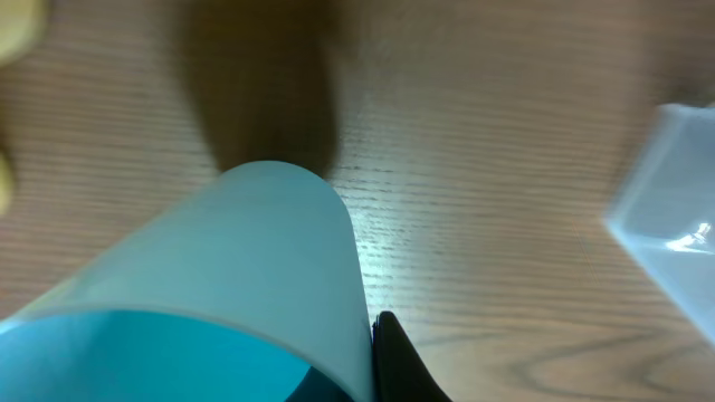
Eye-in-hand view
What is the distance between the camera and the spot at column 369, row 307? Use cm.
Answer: 20.0 centimetres
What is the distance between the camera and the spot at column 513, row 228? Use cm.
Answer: 18.3 centimetres
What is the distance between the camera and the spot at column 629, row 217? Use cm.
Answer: 18.5 centimetres
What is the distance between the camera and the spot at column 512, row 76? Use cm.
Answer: 14.4 centimetres
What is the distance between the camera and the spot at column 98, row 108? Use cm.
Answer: 13.5 centimetres
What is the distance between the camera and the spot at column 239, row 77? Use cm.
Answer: 13.5 centimetres
